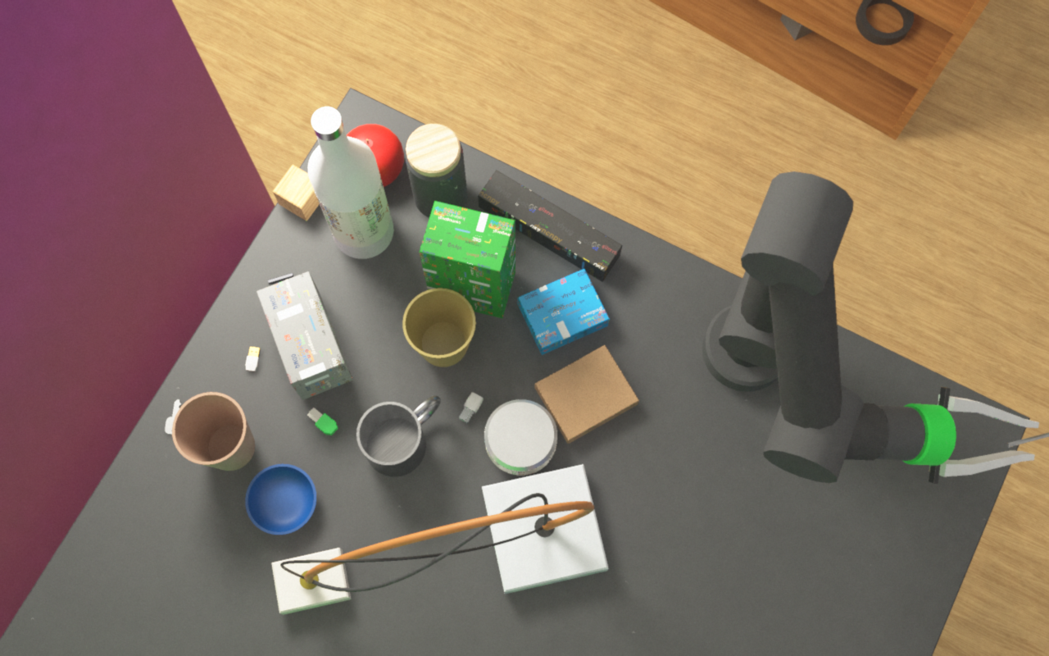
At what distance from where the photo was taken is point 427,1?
2.49 m

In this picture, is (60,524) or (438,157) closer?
(438,157)

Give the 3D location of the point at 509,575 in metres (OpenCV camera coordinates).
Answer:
(-0.017, 0.278, 1.356)

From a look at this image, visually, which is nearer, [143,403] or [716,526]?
[716,526]

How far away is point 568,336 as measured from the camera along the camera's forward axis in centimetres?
143.8

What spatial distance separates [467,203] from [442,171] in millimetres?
143

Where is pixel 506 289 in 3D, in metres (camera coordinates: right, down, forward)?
(-0.021, -0.046, 1.434)

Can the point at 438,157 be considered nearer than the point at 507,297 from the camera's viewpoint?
Yes

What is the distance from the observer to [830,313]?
1.14m

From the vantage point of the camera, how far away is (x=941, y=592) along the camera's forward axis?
138.0cm

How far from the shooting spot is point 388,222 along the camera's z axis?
4.778ft

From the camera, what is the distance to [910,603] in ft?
4.52

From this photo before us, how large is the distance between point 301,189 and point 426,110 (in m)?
0.98

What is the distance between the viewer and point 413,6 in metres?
2.49

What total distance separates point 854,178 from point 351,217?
1.33 metres

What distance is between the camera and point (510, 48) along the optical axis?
2458mm

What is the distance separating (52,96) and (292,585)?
0.67 metres
